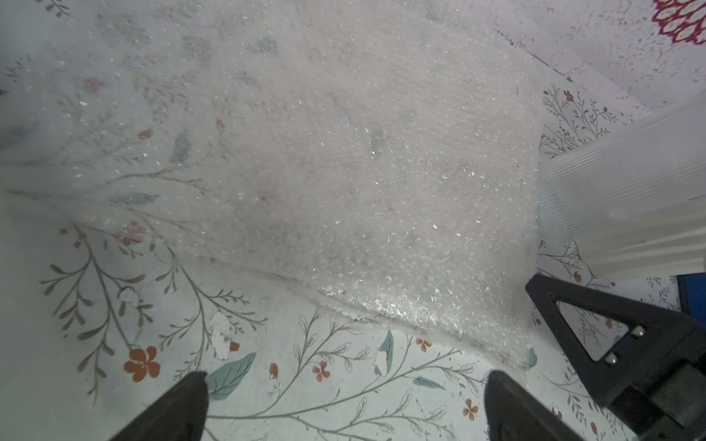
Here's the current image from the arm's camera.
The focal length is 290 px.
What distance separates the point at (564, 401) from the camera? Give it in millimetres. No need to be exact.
Along the camera's viewing axis, the point at (564, 401) is 243 millimetres out.

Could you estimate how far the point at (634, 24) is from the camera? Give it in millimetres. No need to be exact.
The camera sees the point at (634, 24) at a depth of 371 millimetres.

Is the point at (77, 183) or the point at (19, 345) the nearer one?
Depth-wise, of the point at (77, 183) and the point at (19, 345), the nearer is the point at (19, 345).

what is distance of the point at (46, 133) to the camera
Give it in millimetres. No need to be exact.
The point at (46, 133) has a depth from the camera of 187 millimetres.

